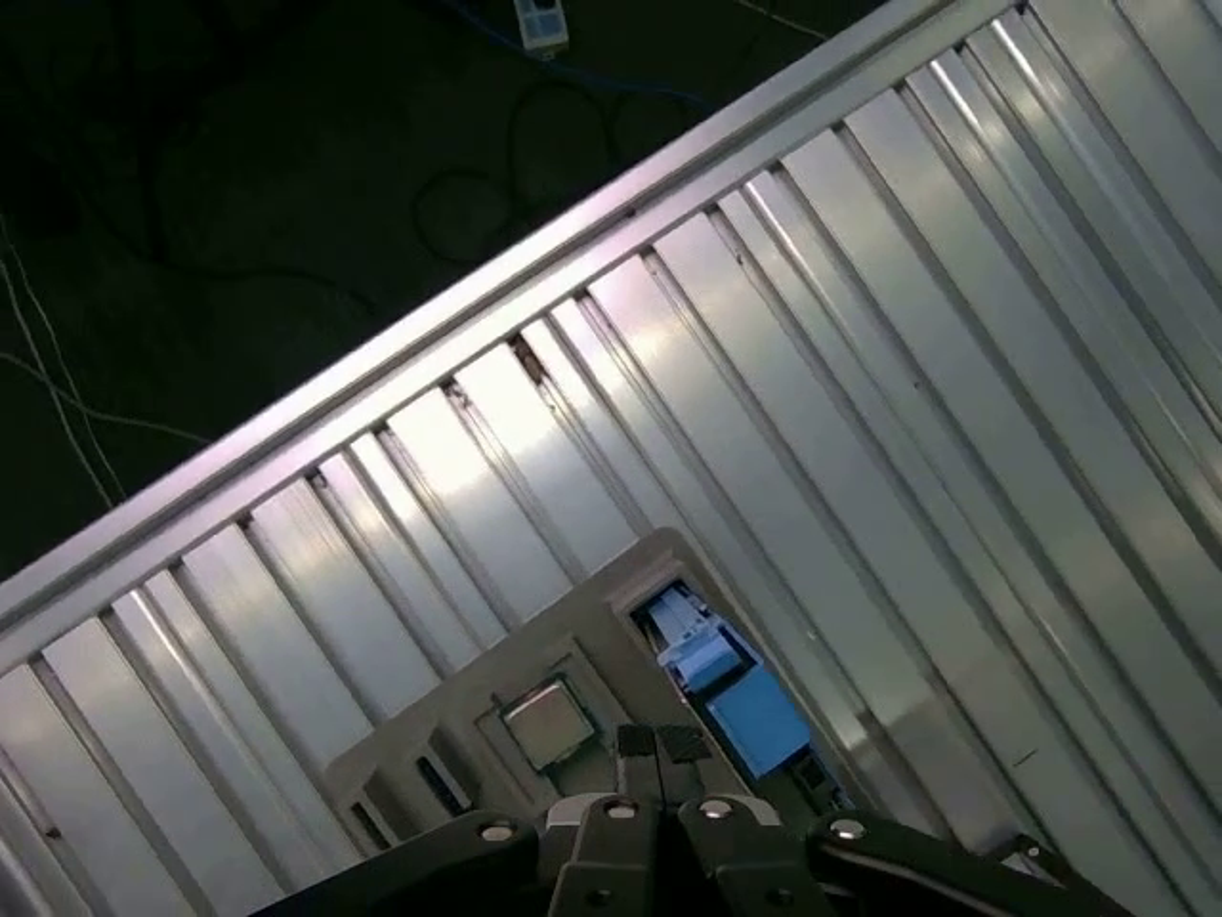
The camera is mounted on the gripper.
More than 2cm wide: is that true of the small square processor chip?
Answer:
yes
